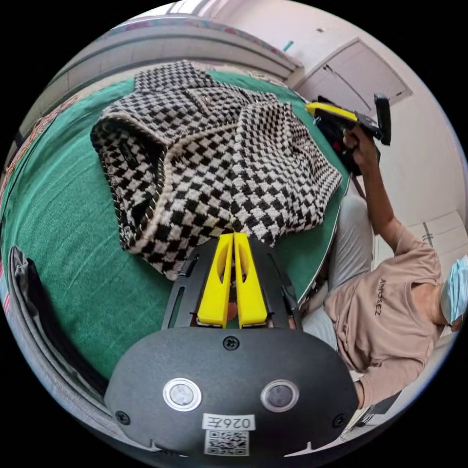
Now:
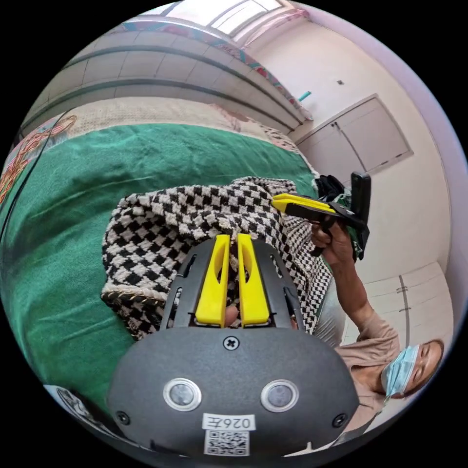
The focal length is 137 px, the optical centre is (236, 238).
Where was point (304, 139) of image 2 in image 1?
[299, 85]
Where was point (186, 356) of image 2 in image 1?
on the gripper
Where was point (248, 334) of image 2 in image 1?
on the gripper
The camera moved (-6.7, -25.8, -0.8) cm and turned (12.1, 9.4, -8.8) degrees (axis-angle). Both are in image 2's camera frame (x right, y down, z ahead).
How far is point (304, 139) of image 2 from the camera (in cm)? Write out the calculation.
Same point in image 1: (299, 85)
Lens distortion: too large to triangulate
Depth ≈ 183.7 cm
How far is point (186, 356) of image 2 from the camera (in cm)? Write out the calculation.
Same point in image 1: it moves with the camera, so can't triangulate
Depth ≈ 4.0 cm
